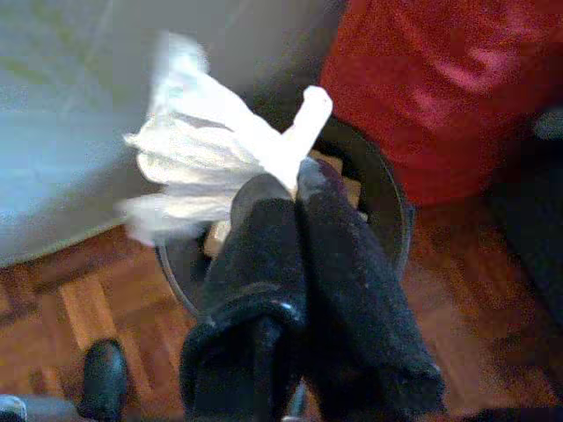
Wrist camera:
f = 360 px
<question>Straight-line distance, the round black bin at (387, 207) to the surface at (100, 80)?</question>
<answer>approximately 34.8 centimeters</answer>
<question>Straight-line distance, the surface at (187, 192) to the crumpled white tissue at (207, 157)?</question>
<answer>approximately 1.7 centimeters</answer>
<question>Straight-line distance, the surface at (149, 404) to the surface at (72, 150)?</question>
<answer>approximately 47.1 centimeters</answer>
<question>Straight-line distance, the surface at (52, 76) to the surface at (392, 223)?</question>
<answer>approximately 38.9 centimeters</answer>
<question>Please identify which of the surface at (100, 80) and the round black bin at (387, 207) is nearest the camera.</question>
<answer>the surface at (100, 80)</answer>
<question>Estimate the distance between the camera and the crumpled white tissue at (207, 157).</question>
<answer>approximately 10.8 centimeters</answer>
